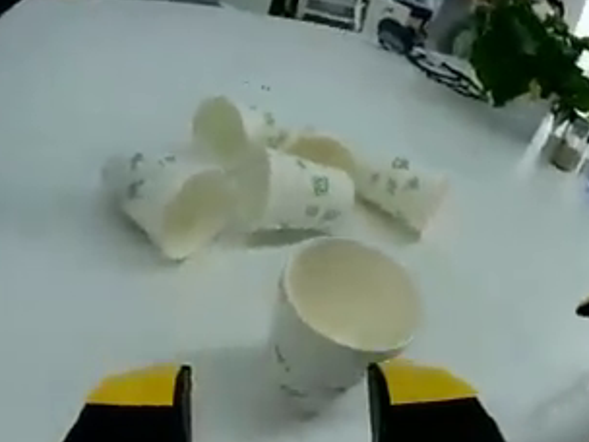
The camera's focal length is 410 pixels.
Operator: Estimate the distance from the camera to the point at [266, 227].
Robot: 0.323 m
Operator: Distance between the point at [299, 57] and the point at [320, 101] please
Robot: 0.237 m
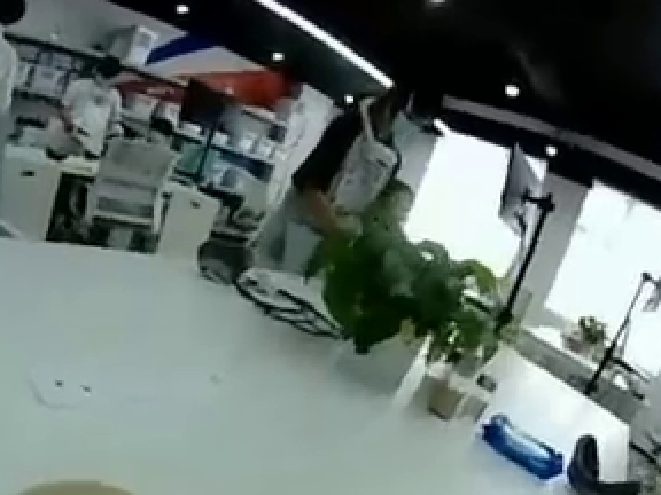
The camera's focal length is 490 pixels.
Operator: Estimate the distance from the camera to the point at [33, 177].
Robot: 2.376 m
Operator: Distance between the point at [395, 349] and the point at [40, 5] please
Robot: 4.954 m
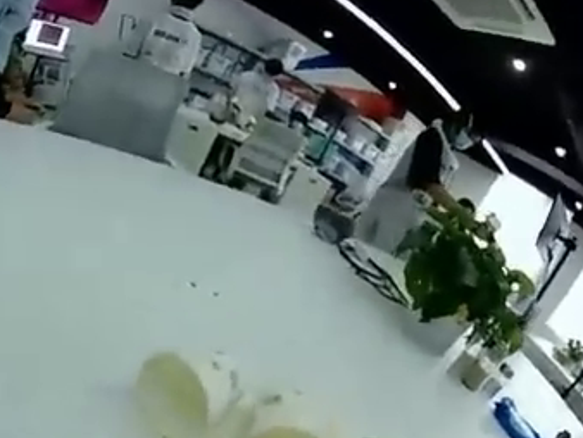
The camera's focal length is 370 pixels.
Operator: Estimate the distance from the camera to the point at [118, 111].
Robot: 1.254 m
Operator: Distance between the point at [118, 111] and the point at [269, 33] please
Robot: 4.212 m
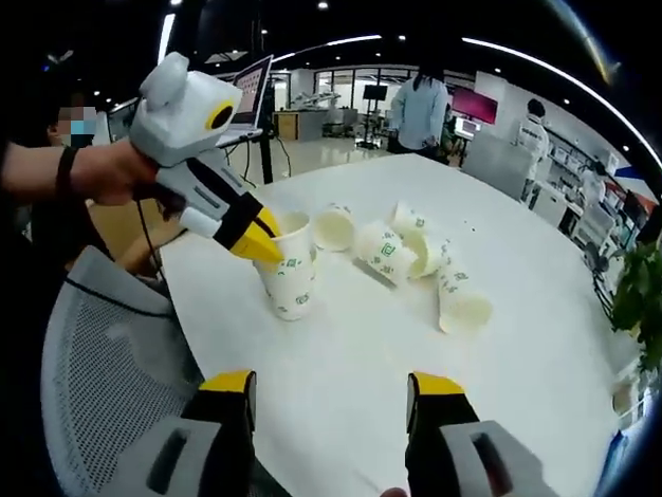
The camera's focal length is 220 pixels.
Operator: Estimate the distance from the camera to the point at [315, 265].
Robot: 0.350 m
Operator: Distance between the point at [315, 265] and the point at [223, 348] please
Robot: 0.187 m
